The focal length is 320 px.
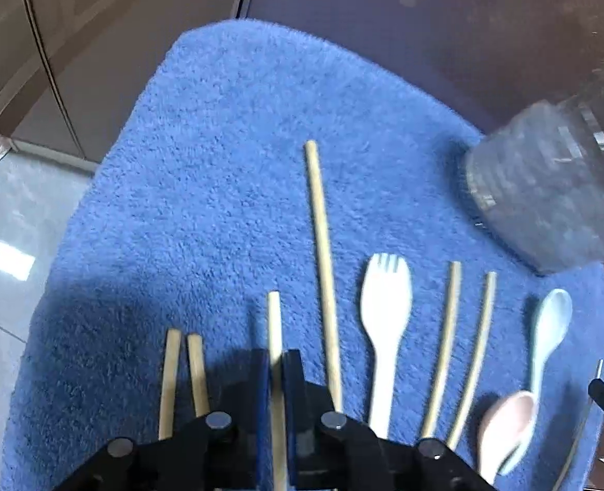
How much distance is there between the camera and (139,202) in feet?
0.444

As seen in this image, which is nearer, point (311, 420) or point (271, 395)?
point (311, 420)

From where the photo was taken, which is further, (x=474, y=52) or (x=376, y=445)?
(x=474, y=52)

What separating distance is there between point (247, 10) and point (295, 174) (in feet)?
0.537

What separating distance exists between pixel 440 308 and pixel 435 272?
0.021m

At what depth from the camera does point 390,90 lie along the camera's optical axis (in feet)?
0.712

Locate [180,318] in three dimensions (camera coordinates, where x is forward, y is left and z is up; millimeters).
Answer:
(127, 52, -31)

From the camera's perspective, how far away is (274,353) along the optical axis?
124mm

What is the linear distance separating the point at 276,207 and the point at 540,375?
0.231m

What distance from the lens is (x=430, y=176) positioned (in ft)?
0.660

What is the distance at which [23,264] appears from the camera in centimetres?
46.0

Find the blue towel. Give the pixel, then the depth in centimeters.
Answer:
[202, 172], 15.1 centimeters

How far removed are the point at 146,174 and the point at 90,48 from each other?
265mm

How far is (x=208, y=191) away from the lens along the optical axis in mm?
149

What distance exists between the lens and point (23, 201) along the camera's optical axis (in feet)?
1.601

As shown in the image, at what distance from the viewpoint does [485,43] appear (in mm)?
175

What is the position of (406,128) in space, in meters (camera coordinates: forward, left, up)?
(0.209, -0.075, 0.084)

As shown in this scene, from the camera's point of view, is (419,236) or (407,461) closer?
(407,461)

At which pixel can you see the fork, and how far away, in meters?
(387,298), 0.153 meters
